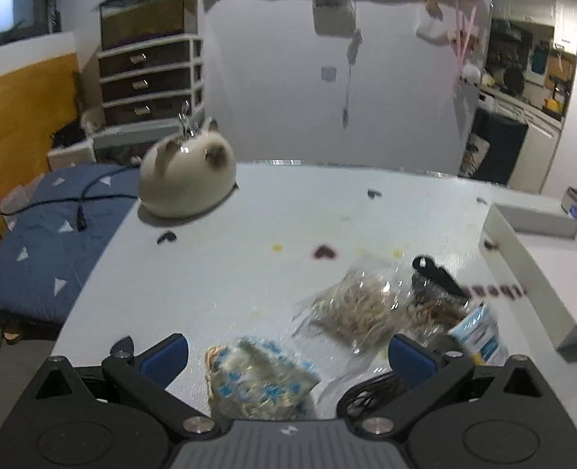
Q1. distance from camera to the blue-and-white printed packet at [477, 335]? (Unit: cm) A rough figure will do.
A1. 25 cm

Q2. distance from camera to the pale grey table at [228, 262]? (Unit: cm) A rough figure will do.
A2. 37 cm

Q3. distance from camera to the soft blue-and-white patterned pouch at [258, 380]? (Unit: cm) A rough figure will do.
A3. 19 cm

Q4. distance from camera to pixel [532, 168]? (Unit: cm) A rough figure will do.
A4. 176 cm

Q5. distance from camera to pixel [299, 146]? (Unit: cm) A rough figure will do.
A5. 121 cm

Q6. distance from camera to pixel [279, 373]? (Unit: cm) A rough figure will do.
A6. 20 cm

